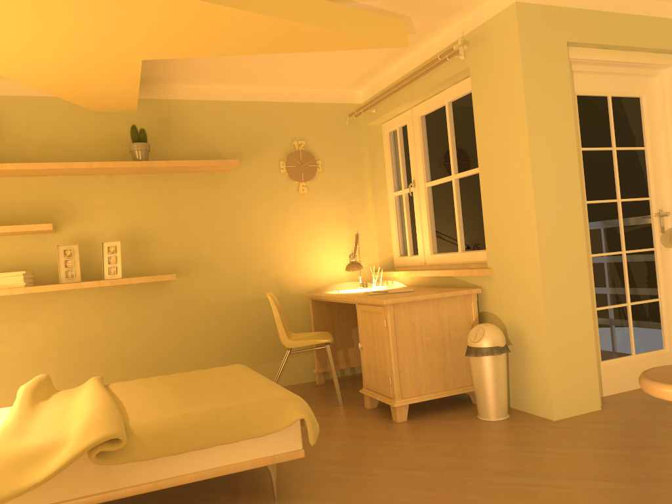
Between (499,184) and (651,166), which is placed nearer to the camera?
(499,184)

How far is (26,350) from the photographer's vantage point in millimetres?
3982

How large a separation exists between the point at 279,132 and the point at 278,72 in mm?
548

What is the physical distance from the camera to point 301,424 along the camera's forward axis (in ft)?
8.30

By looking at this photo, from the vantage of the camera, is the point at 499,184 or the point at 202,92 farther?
the point at 202,92

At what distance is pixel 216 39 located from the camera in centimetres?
298

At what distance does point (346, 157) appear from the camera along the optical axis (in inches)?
195

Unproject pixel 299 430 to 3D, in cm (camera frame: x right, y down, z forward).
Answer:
(-15, 74, 242)

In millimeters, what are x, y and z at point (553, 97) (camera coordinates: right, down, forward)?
(1218, -866, 3260)

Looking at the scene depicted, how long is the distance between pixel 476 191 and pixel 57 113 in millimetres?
2979

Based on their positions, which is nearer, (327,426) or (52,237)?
(327,426)

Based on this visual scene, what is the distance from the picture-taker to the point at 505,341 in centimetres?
331

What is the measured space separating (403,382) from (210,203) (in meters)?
2.08

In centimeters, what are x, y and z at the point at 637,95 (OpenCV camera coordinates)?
(196, -102, 378)

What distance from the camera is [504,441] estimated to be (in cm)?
291

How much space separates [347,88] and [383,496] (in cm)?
347

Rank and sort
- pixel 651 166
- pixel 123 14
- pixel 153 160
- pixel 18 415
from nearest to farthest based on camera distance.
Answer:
1. pixel 18 415
2. pixel 123 14
3. pixel 651 166
4. pixel 153 160

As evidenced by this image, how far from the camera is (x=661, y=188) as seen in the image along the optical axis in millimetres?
3816

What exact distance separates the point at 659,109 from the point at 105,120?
151 inches

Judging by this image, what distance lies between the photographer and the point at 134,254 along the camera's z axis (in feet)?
14.0

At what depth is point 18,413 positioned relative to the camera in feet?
7.84

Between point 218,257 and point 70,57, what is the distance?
1.87 metres

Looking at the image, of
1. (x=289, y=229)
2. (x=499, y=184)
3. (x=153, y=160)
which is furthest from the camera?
(x=289, y=229)
